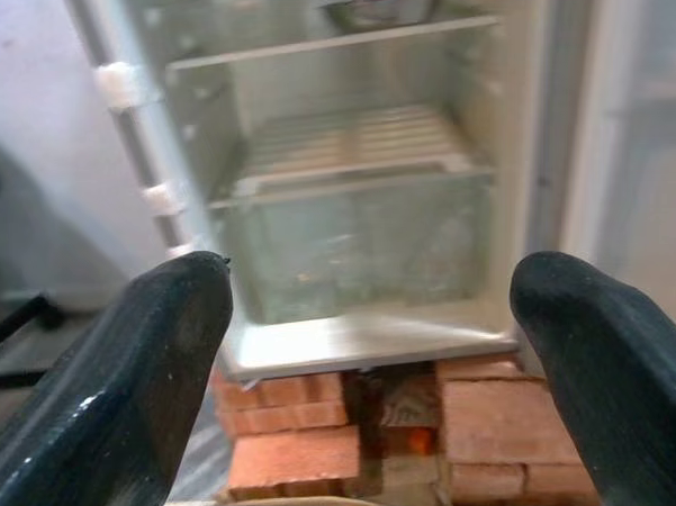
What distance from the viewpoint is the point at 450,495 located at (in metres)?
0.637

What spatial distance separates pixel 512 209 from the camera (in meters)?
0.538

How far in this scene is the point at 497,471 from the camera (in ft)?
1.968

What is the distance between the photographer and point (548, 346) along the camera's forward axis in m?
0.088

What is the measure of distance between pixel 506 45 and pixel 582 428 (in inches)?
19.54

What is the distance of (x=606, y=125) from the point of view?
0.335m

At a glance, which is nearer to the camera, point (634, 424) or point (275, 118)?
point (634, 424)

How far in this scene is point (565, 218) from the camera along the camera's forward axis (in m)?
0.426

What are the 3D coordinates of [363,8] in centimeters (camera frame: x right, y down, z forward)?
(2.9, -27.2, 50.7)

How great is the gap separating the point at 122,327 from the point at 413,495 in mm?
740

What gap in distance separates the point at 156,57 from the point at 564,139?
16.61 inches

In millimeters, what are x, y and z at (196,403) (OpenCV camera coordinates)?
(-26, 27, 85)

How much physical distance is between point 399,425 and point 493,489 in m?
0.209

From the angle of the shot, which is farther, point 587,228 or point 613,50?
point 587,228

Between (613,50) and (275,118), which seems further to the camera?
(275,118)

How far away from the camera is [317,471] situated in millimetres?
690

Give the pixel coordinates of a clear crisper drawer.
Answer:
(355,244)

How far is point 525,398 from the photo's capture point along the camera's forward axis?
60.6 cm
